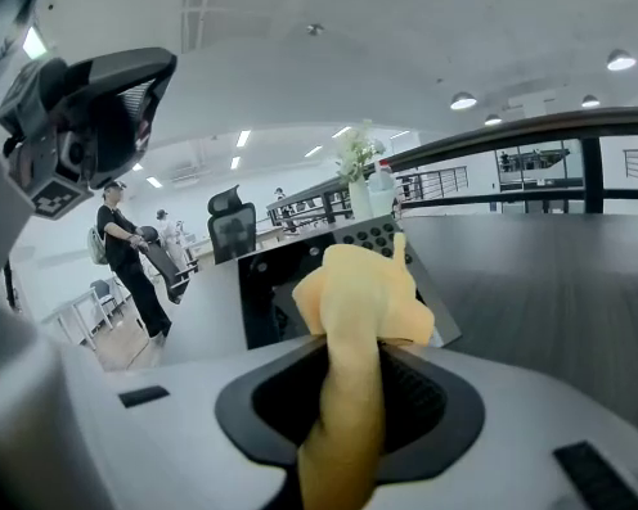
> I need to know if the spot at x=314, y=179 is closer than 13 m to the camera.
yes
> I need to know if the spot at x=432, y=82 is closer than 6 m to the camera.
yes
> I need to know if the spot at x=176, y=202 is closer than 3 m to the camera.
no
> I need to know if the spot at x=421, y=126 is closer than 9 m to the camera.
yes
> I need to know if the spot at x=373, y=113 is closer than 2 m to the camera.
no
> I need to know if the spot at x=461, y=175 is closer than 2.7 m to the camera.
no
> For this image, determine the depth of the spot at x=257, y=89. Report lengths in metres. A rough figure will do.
2.3 m
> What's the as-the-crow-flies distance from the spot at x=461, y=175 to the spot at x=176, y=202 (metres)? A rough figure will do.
10.5 m
